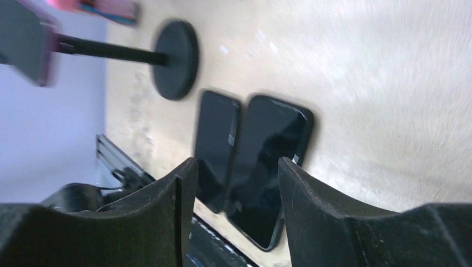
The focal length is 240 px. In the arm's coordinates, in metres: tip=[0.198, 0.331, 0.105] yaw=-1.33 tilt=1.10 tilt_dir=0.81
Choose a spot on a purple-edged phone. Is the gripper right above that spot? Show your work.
Purple-edged phone: at (28, 36)
Spot straight below the gripper: (311, 151)
Gap right in the image ≈ -0.190 m
Gap up in the image ≈ 0.104 m
Image right, in the arm's axes = (cos(yaw), sin(yaw)) = (cos(-1.33), sin(-1.33)) = (0.238, -0.971)
Image up, in the arm's axes = (-sin(yaw), cos(yaw)) = (0.971, 0.238)
Move = gap right · image right + gap up · image up = -0.190 · (0.238, -0.971) + 0.104 · (0.971, 0.238) = (0.056, 0.209) m
Target = tip + move = (0.198, 0.331) + (0.056, 0.209) = (0.254, 0.540) m
Length of the move = √(0.056² + 0.209²) = 0.216 m
Lined up (within 0.02 m)? 0.216 ≥ 0.02, so no
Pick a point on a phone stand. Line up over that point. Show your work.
Phone stand: at (174, 58)
Spot straight below the gripper: (311, 151)
Gap right in the image ≈ -0.187 m
Gap up in the image ≈ 0.112 m
Image right, in the arm's axes = (cos(yaw), sin(yaw)) = (cos(-1.33), sin(-1.33)) = (0.238, -0.971)
Image up, in the arm's axes = (-sin(yaw), cos(yaw)) = (0.971, 0.238)
Move = gap right · image right + gap up · image up = -0.187 · (0.238, -0.971) + 0.112 · (0.971, 0.238) = (0.064, 0.208) m
Target = tip + move = (0.198, 0.331) + (0.064, 0.208) = (0.262, 0.539) m
Length of the move = √(0.064² + 0.208²) = 0.218 m
Lined up before the move (within 0.02 m)? 0.218 ≥ 0.02, so no
